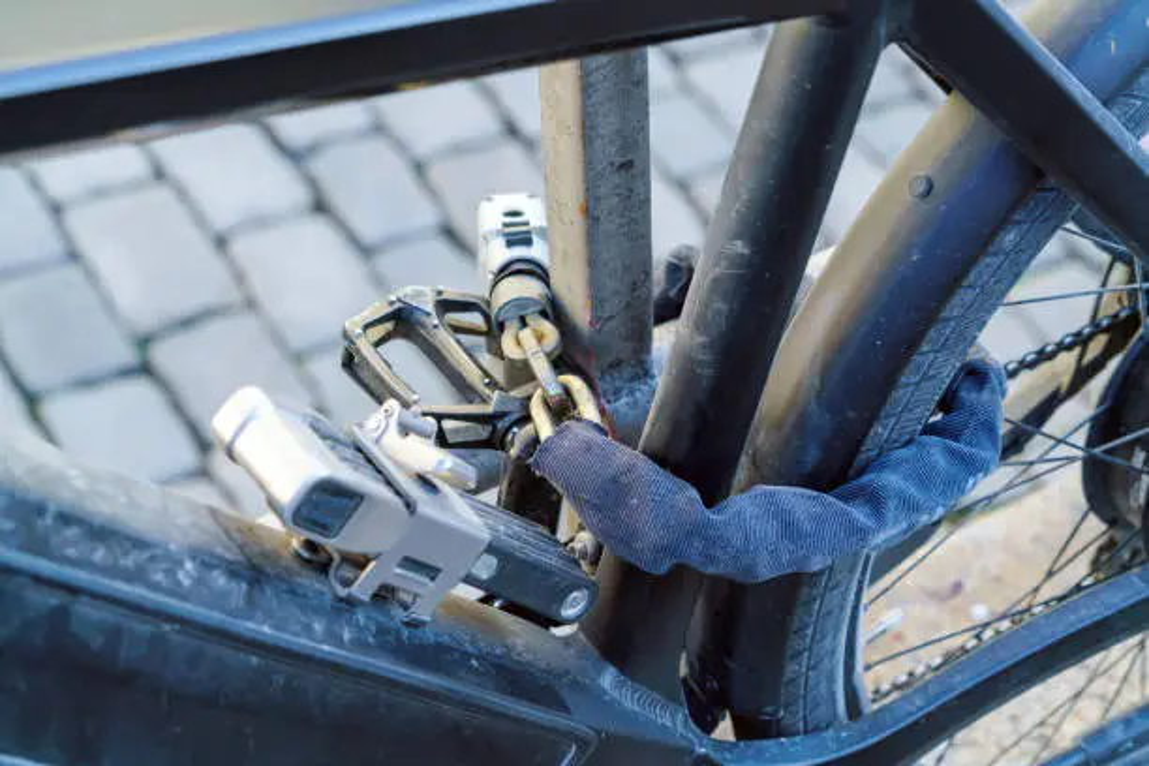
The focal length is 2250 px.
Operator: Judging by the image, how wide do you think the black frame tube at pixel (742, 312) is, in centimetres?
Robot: 3.7 centimetres
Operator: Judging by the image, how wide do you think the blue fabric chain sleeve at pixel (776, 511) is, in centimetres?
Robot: 3.4 centimetres
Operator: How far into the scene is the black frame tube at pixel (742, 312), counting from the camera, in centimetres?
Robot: 89.3 centimetres
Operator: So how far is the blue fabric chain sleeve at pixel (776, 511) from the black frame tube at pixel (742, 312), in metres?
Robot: 0.089 metres
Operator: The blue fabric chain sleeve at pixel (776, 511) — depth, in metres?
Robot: 0.927 metres
